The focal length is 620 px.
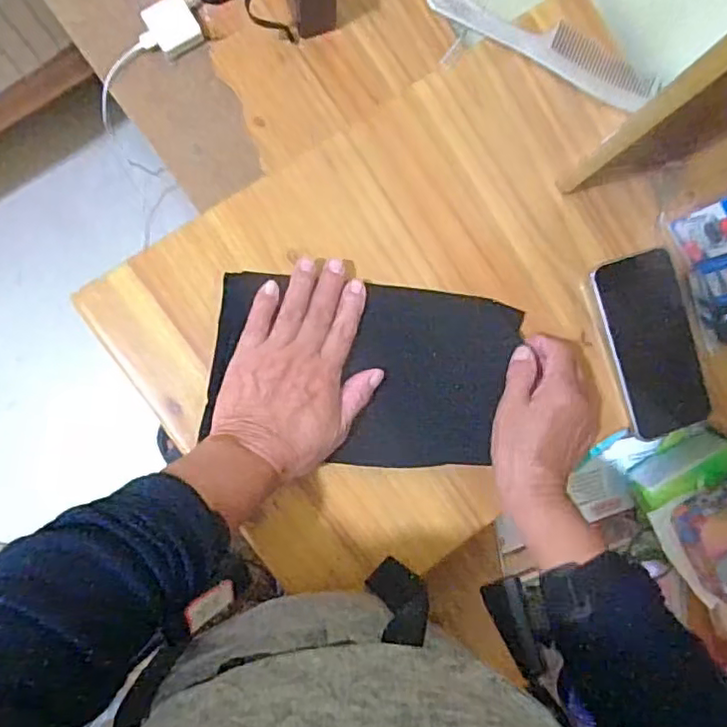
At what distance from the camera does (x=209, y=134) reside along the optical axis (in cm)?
78.3

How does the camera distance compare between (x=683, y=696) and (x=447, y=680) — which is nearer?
(x=447, y=680)

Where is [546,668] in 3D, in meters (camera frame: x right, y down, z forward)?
(0.125, 0.208, 0.399)

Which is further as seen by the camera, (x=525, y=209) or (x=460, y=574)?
(x=460, y=574)

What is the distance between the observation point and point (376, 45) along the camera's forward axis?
80.1 centimetres

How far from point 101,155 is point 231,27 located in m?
0.564

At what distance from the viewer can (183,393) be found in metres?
0.503

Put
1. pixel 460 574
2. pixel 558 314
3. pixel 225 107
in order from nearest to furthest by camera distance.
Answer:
1. pixel 558 314
2. pixel 460 574
3. pixel 225 107

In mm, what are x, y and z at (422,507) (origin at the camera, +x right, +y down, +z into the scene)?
(51, 123, 516)

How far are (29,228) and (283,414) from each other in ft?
3.539

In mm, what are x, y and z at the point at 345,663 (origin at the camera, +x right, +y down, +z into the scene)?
(-9, 154, 308)

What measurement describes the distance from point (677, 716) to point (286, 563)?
30.2 cm

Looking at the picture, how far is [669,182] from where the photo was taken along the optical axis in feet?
1.782

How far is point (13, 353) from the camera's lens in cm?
138.4

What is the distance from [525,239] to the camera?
53.7cm

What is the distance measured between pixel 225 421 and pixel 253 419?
0.94 inches

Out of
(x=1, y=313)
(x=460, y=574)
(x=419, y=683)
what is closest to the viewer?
(x=419, y=683)

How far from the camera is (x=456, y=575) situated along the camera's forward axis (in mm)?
609

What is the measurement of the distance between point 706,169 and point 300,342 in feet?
1.248

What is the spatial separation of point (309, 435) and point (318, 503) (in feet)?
0.273

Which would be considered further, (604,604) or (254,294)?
(254,294)

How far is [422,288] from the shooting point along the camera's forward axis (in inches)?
20.94

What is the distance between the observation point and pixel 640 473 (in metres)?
0.591
